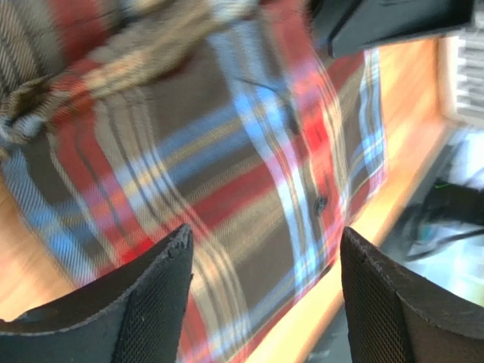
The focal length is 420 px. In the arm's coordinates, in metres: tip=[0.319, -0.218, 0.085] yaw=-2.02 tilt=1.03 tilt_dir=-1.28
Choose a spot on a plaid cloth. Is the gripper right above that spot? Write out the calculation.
Plaid cloth: at (175, 115)
Where the gripper would land: (157, 201)
Error right in the image ≈ 0.013 m
Error up in the image ≈ 0.036 m
Image right, in the arm's axes = (cos(yaw), sin(yaw)) = (cos(-2.02), sin(-2.02)) = (-0.434, -0.901)
Image up, in the arm's axes = (-sin(yaw), cos(yaw)) = (0.901, -0.434)
Move = error right × image right + error up × image up = 0.013 × (-0.434, -0.901) + 0.036 × (0.901, -0.434) = (0.027, -0.027) m
New position = tip + move = (0.319, -0.218) + (0.027, -0.027) = (0.346, -0.245) m
Distance to move = √(0.027² + (-0.027)²) = 0.038 m
Lined up (within 0.02 m)? 0.038 ≥ 0.02, so no
